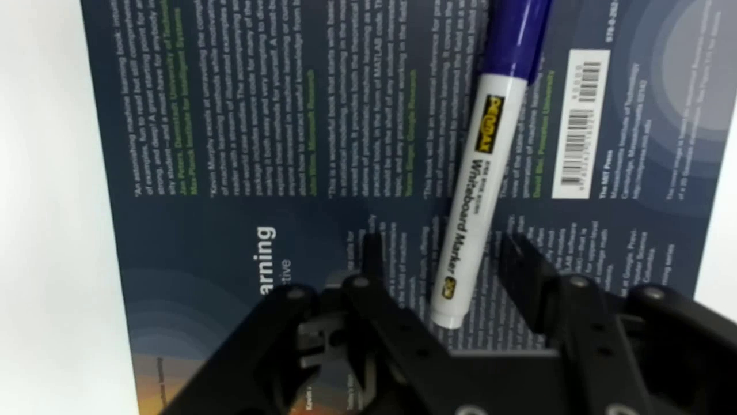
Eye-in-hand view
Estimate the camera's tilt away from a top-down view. roughly 14°
